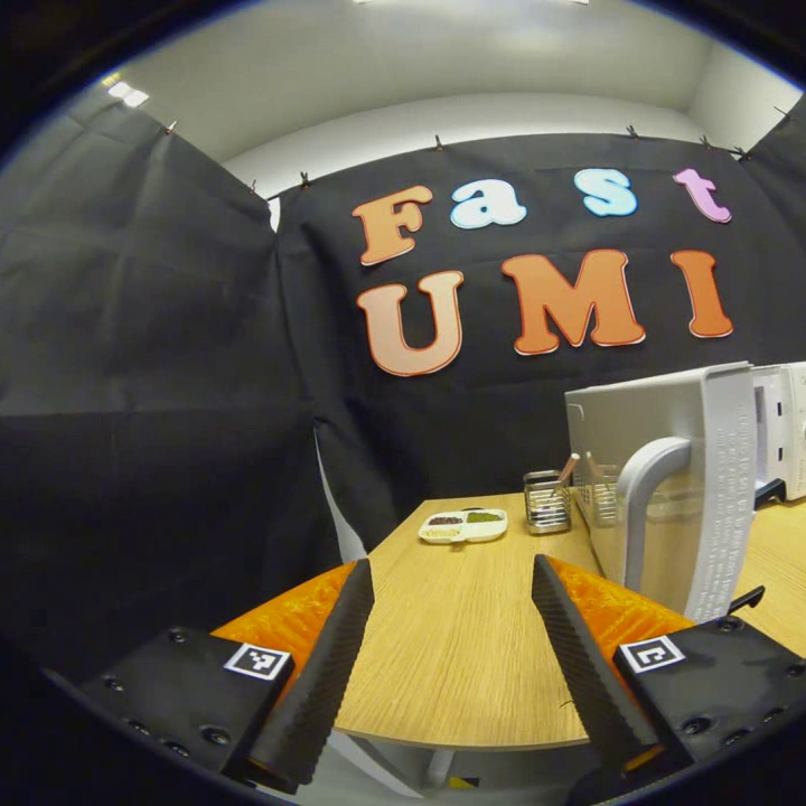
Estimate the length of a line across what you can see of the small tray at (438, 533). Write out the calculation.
Real size ≈ 16.4 cm
Edges: (418, 528), (507, 523)
Size in pixels = √((507 - 418)² + (528 - 523)²) = 89 px
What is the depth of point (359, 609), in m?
0.117
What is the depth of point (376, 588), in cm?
41.5
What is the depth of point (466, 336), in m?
0.945
